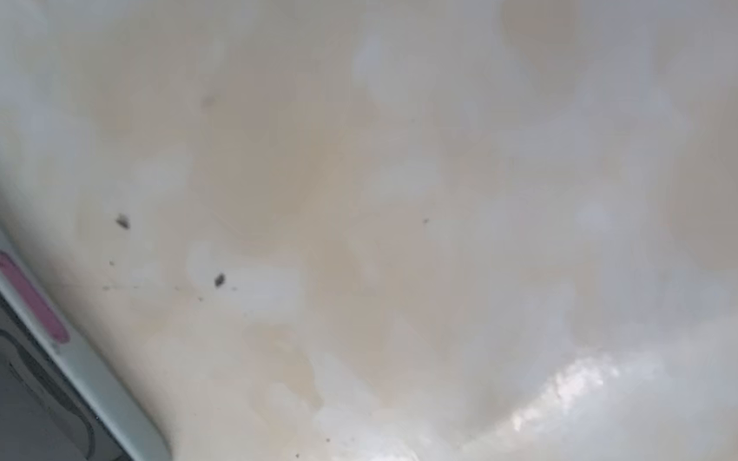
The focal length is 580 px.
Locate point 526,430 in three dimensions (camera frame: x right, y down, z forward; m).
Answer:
(0.033, 0.040, 0.122)

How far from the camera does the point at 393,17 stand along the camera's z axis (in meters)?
0.103

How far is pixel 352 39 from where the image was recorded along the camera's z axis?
0.105 metres

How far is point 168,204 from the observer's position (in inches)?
4.50

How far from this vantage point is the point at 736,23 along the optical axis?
10.1 cm

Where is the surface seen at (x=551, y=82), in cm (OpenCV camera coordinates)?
(2.9, -2.1, 10.5)

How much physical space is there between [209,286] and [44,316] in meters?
0.036

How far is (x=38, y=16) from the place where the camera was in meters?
0.107

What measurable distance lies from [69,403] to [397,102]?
0.299 ft

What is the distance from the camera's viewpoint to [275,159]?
0.363ft

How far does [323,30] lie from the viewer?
4.11 inches

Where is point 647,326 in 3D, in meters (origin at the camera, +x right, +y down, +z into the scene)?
(0.052, 0.018, 0.114)

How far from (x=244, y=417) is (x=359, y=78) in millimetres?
71

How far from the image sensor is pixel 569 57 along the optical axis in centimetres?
10.3

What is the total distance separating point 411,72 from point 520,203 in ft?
0.095

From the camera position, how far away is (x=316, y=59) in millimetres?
106

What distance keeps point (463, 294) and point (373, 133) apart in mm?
33

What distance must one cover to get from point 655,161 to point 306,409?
0.260ft
